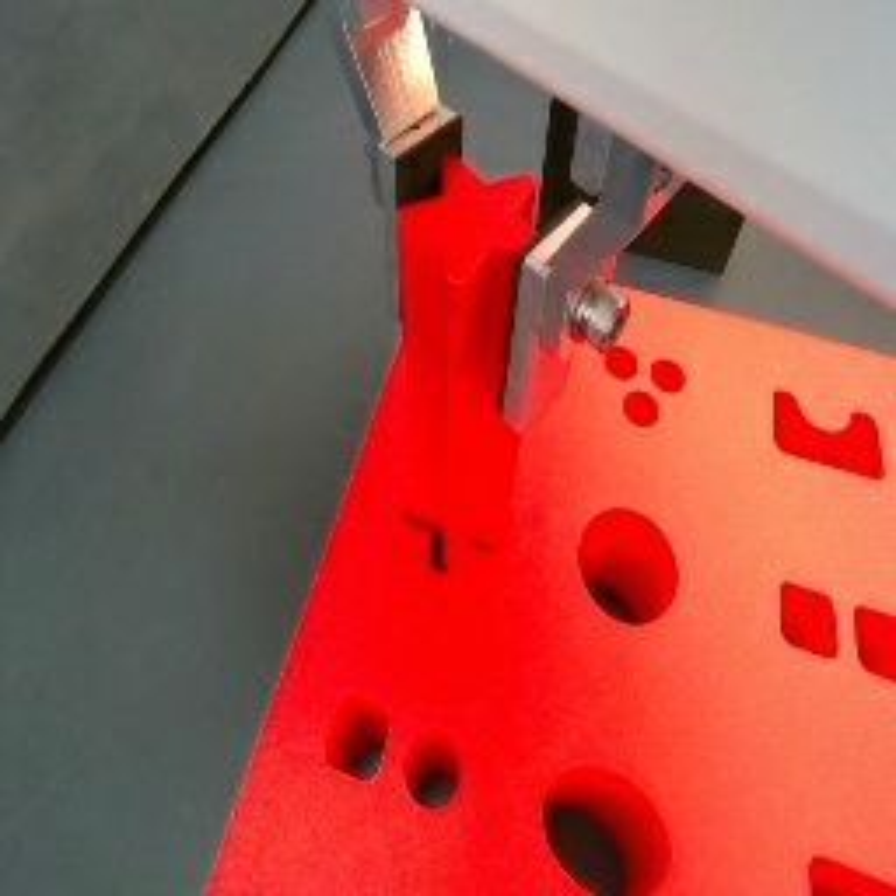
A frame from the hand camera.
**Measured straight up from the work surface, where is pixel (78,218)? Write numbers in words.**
Three centimetres.

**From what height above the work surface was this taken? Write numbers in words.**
Twenty-three centimetres.

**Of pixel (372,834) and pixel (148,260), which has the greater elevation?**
Pixel (372,834).

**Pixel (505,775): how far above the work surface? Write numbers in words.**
Five centimetres.

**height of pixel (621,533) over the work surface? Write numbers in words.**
Four centimetres.

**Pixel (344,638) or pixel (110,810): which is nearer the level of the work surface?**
Pixel (110,810).

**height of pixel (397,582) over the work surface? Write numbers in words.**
Five centimetres.

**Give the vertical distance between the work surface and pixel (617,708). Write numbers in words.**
Five centimetres.

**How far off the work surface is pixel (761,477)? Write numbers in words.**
Five centimetres.

